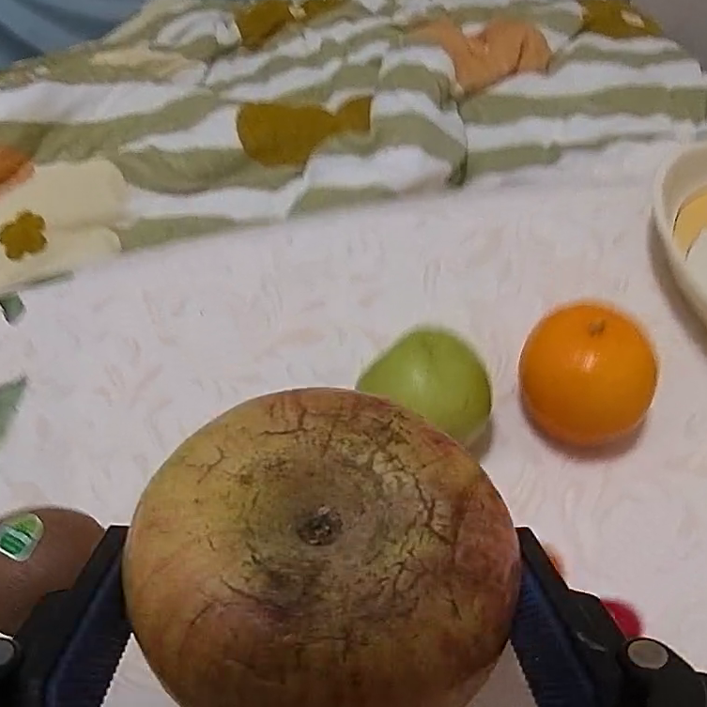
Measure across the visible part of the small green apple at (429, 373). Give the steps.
True span ~ 4.6 cm
Opposite edges: (385, 350), (492, 407)
Span in the image = sqrt((492 - 385)**2 + (407 - 350)**2) = 121 px
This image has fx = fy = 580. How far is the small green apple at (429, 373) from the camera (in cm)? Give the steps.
Depth = focal length * true span / span in the image = 580 * 4.6 / 121 = 22.0 cm
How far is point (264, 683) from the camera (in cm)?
7.6
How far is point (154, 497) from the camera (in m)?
0.097
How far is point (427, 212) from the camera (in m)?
0.315
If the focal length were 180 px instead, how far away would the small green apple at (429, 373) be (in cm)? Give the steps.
Depth = focal length * true span / span in the image = 180 * 4.6 / 121 = 6.8 cm
